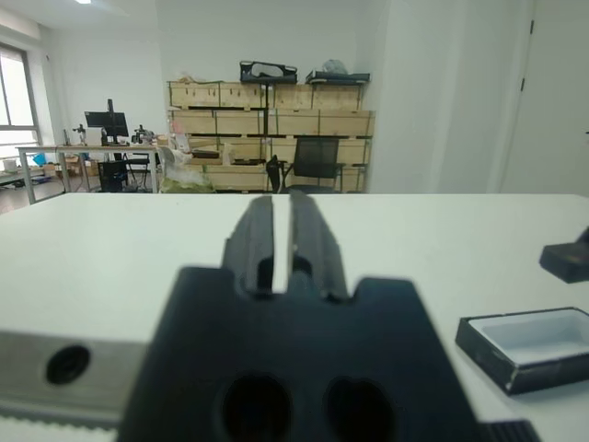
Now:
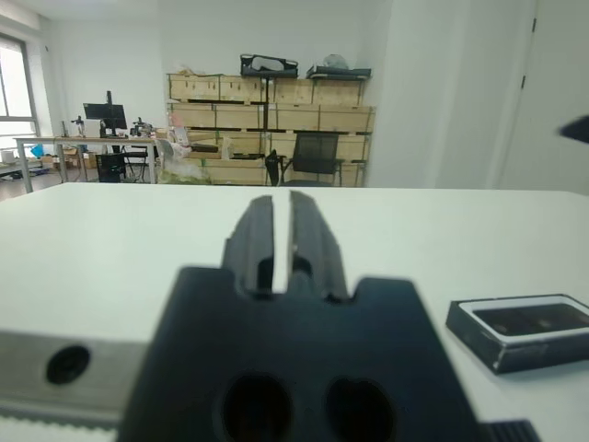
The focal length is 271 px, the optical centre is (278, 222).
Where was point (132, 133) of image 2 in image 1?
[134, 140]
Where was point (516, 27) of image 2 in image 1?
[515, 29]
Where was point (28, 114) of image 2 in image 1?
[30, 123]
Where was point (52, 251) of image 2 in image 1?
[54, 267]
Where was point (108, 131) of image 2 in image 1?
[109, 138]
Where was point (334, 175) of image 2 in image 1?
[335, 179]
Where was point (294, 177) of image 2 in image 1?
[295, 182]
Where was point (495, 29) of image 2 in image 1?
[493, 31]
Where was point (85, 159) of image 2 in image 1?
[87, 167]
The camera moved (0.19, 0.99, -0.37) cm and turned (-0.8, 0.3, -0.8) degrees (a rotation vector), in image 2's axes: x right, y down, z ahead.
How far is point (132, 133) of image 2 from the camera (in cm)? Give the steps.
In image 1: (134, 140)
Lens distortion: small
Without the rotation = (134, 140) rotated by (0.8, -0.3, 0.8) degrees = (133, 134)
Parallax in x = 133 − 132 = 1 px, too small to triangulate
Depth ≈ 295.4 cm
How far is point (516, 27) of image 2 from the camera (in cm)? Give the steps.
In image 1: (515, 29)
Lens distortion: too large to triangulate
Depth ≈ 228.1 cm
